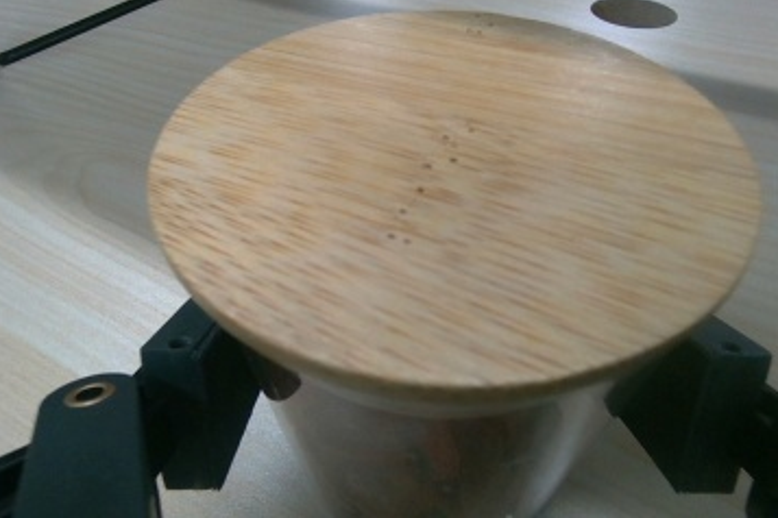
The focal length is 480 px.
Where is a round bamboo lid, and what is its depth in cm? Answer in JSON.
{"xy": [454, 194], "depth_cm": 6.1}
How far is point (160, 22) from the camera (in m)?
0.422
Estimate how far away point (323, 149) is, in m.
0.067
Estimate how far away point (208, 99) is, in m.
0.077
